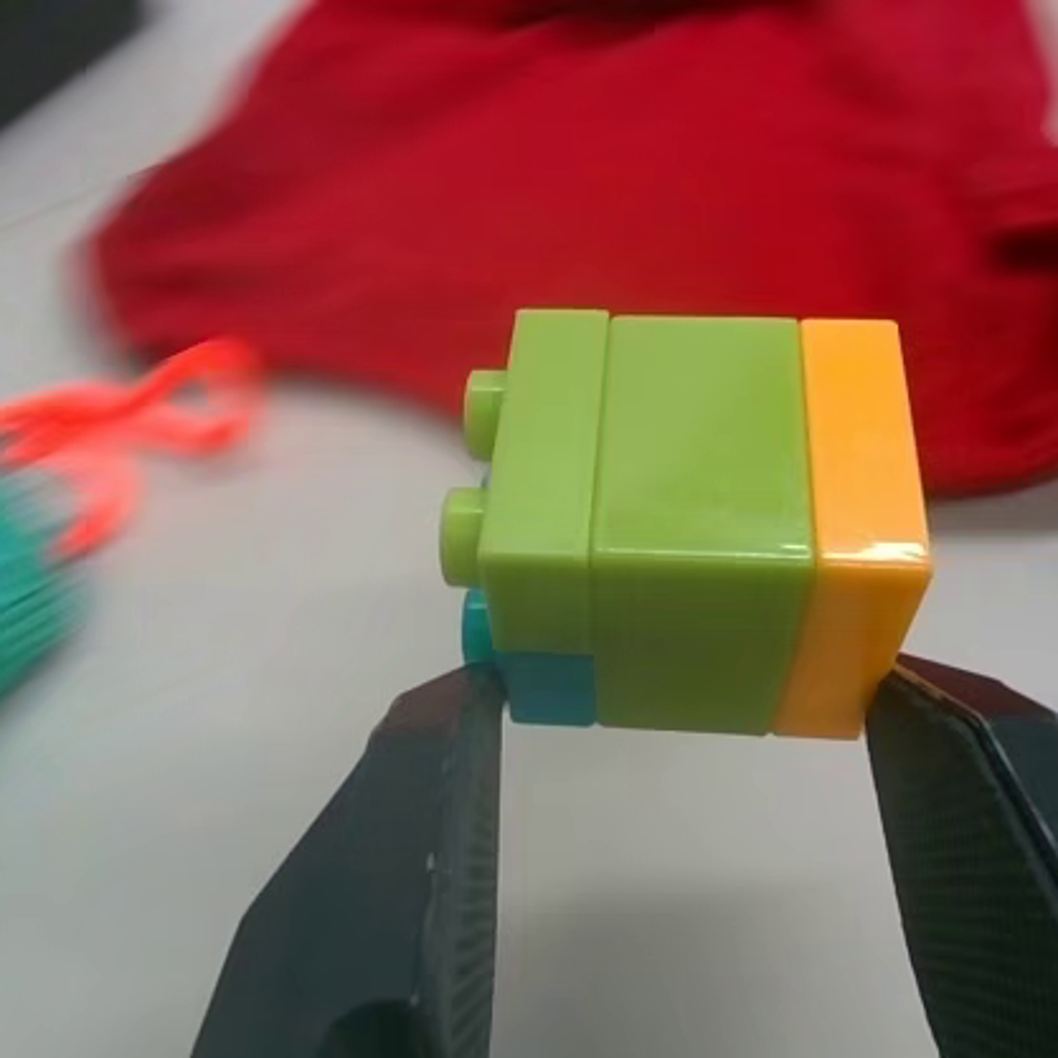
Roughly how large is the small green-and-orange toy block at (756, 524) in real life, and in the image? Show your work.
Actual size ≈ 4.2 cm
Endpoints: (445, 512), (925, 532)
Size in pixels = sqrt((925 - 445)^2 + (532 - 512)^2) = 480 px
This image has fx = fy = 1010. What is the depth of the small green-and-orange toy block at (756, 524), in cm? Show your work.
Distance = focal length * actual size / size in pixels = 1010 * 4.2 / 480 = 8.8 cm
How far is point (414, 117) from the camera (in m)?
0.30
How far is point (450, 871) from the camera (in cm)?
6.8
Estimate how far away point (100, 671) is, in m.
0.19
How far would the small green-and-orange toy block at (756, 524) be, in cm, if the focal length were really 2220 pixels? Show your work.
Distance = focal length * actual size / size in pixels = 2220 * 4.2 / 480 = 19.4 cm
